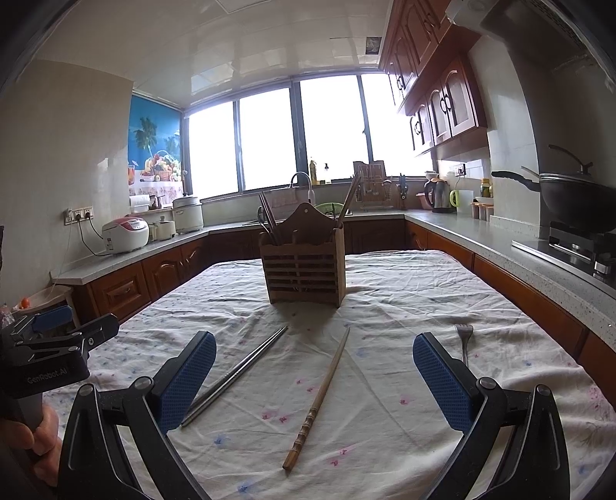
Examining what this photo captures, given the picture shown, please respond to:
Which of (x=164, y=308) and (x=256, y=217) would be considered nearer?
(x=164, y=308)

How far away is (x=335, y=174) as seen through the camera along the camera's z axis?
84.71 inches

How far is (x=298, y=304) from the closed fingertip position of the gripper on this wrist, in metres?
0.314

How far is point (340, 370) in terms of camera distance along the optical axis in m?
0.255

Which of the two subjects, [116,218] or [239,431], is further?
[116,218]

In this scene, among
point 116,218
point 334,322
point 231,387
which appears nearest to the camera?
point 231,387

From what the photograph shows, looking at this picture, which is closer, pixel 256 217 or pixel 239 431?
pixel 239 431

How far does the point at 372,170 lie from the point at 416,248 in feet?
2.765

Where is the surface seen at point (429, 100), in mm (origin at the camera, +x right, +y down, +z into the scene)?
(792, -1109, 1184)

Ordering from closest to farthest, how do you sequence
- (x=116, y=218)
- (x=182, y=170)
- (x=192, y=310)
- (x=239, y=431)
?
(x=239, y=431) → (x=192, y=310) → (x=116, y=218) → (x=182, y=170)

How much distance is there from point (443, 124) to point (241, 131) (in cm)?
198.1

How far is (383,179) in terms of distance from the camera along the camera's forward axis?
1782 mm

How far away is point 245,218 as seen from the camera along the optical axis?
221.3 centimetres

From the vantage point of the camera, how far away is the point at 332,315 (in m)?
0.391

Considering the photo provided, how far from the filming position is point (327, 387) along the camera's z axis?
0.231m

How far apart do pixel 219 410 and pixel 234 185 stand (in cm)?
246.7

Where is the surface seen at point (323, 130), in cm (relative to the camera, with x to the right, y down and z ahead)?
(10.5, -131.3, 207.1)

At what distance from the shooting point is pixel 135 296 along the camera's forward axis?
0.967 metres

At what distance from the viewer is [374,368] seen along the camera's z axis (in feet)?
0.823

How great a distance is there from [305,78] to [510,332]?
8.551 ft

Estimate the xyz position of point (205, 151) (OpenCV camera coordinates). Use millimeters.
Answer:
(-1221, -1272, 2270)

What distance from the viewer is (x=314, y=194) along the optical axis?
6.378 ft

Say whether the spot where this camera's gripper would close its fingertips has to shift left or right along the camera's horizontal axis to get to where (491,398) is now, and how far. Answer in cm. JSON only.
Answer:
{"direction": "right", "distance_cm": 5.4}

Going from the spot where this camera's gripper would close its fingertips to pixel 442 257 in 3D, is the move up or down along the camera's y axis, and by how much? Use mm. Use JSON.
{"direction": "up", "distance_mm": 56}

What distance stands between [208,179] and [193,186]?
0.227 meters

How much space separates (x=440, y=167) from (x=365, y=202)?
911 millimetres

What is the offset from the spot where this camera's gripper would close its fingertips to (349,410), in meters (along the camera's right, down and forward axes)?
(0.034, 0.104, 0.066)
